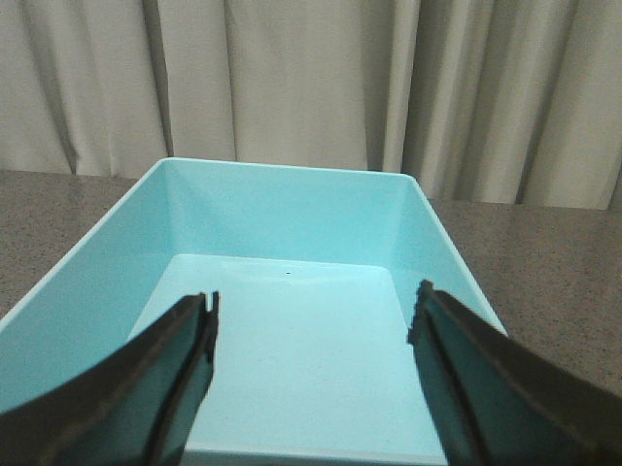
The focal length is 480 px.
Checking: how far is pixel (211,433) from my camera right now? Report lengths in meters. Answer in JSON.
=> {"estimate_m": 0.291}
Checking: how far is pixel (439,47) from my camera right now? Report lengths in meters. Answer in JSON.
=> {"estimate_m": 0.623}
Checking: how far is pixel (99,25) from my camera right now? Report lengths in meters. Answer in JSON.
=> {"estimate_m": 0.583}
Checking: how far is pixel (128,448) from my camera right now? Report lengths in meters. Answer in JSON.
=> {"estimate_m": 0.075}
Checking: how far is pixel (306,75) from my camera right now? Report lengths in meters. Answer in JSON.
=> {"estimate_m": 0.612}
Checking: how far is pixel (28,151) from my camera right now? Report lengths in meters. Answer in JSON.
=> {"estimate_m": 0.661}
